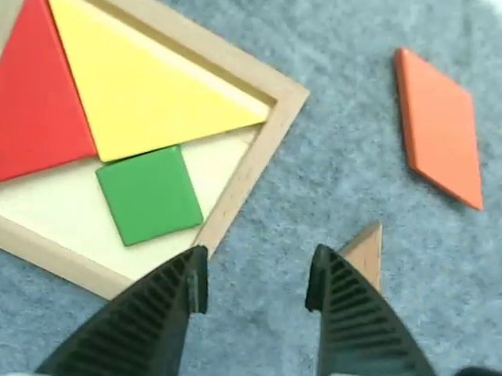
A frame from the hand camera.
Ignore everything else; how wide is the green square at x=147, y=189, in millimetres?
36mm
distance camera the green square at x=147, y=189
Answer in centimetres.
17.2cm
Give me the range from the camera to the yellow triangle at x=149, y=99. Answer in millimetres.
164mm
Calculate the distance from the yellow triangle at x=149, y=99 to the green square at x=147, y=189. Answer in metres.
0.036m
